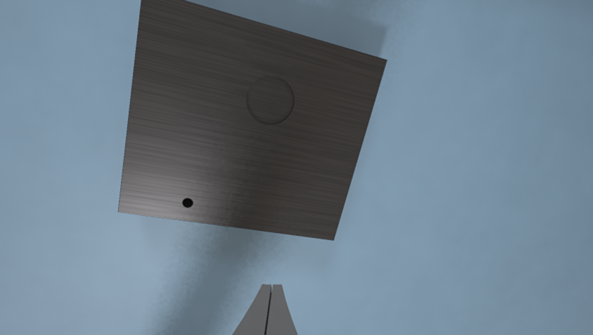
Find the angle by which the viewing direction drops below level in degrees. About 71°
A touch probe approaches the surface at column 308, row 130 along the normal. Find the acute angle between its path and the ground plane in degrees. About 90°
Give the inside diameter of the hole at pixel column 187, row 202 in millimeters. About 9 mm
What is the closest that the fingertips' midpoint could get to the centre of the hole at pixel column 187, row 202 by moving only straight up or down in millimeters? About 56 mm
